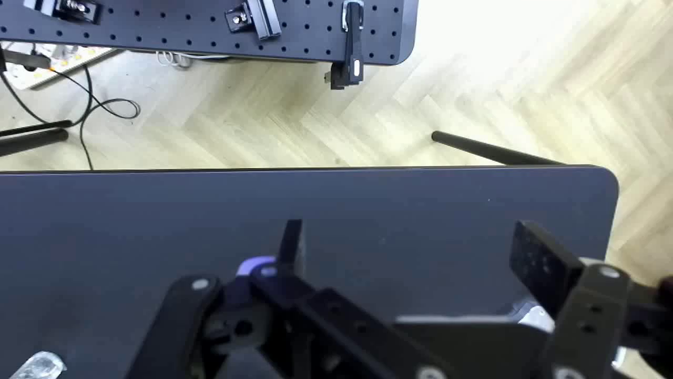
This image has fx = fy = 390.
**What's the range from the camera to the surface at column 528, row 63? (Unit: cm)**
149.6

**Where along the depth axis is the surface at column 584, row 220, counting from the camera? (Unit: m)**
0.708

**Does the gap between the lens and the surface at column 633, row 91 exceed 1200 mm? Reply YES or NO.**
YES

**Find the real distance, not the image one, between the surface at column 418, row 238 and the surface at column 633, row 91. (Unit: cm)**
151.7

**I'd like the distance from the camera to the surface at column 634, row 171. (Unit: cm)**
170.1

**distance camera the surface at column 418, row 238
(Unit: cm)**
66.1

